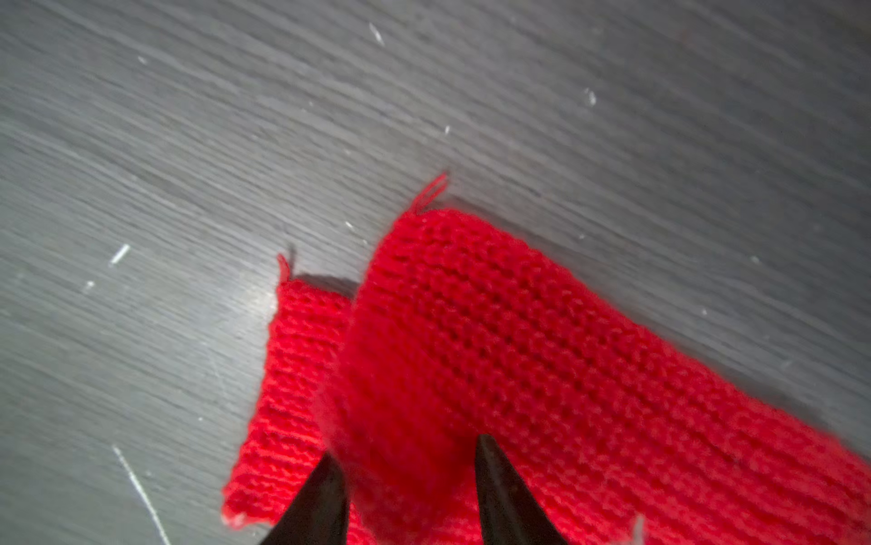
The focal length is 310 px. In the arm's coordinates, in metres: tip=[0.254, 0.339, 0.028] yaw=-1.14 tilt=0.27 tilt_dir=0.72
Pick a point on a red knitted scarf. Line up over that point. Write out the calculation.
Red knitted scarf: pixel (473, 343)
Going straight down, the gripper lands at: (426, 447)
Offset right in the image ≈ 0.013 m
Offset up in the image ≈ 0.033 m
Image right, in the arm's axes = (cos(yaw), sin(yaw)) = (cos(-1.14), sin(-1.14)) = (0.418, -0.909)
Image up, in the arm's axes = (-sin(yaw), cos(yaw)) = (0.909, 0.418)
Move = offset right × image right + offset up × image up = 0.013 × (0.418, -0.909) + 0.033 × (0.909, 0.418) = (0.035, 0.002) m
Goal = tip + move = (0.254, 0.339) + (0.035, 0.002) = (0.289, 0.341) m
Length of the move = √(0.035² + 0.002²) = 0.035 m
Lined up before moving (within 0.02 m)? 0.035 ≥ 0.02, so no
